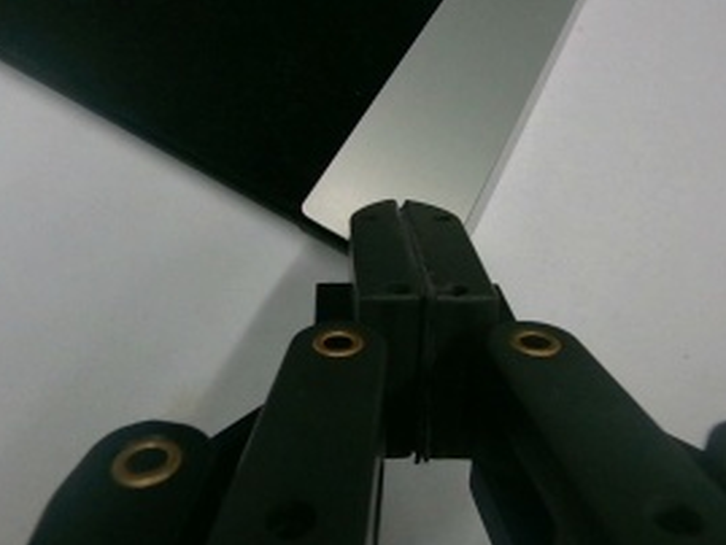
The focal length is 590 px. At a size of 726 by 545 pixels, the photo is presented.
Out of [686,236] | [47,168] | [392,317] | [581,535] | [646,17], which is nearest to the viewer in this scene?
[581,535]

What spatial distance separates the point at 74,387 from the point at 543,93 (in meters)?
0.123

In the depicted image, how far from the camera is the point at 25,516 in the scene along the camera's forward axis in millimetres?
85

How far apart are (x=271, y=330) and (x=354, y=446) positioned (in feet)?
0.180

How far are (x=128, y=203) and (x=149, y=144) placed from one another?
1.4 centimetres

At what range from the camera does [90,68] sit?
0.119 metres

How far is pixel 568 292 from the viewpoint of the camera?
0.399ft

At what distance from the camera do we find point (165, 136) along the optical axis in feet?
0.378

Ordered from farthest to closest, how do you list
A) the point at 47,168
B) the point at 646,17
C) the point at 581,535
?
the point at 646,17 → the point at 47,168 → the point at 581,535

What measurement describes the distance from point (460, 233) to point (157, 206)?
58 mm

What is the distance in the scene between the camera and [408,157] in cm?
12.8

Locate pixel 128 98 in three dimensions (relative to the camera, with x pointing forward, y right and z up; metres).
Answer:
(0.117, -0.047, 0.035)

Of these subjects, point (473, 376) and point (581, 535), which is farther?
point (473, 376)

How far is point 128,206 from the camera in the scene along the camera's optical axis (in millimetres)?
110

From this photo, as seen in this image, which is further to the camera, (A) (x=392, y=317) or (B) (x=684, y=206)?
(B) (x=684, y=206)

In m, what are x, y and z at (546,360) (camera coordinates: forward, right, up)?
(0.067, 0.021, -0.010)

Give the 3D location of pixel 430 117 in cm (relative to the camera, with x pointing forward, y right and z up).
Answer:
(13.4, 1.5, 3.5)

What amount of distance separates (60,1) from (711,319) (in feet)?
0.509

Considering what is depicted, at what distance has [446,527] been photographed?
3.80 inches

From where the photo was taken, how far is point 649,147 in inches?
5.71

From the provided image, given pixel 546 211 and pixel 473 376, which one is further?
pixel 546 211

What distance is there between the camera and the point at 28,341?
9.6 cm

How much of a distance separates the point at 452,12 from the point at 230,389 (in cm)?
11.1
